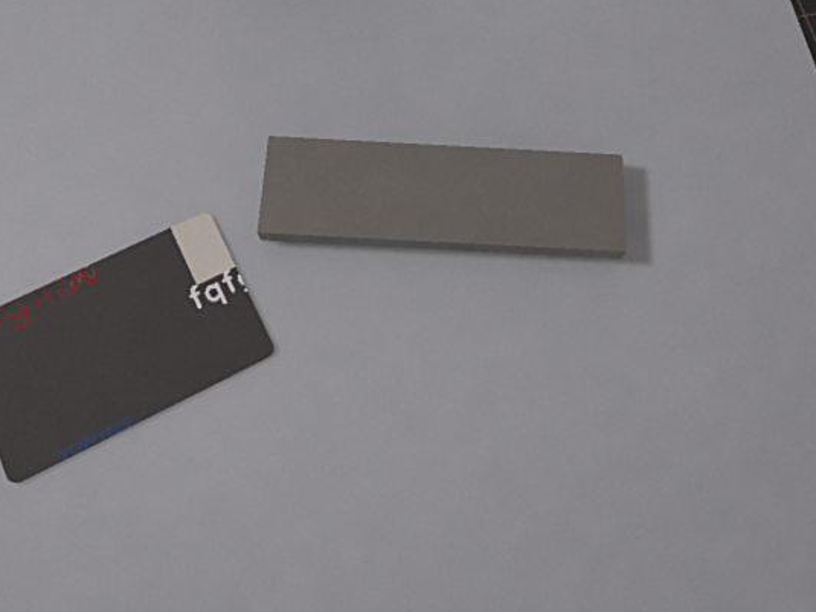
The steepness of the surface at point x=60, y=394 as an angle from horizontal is 0°.
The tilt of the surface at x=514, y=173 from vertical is 90°.
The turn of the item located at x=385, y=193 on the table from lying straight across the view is 3°.
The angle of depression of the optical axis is 75°.
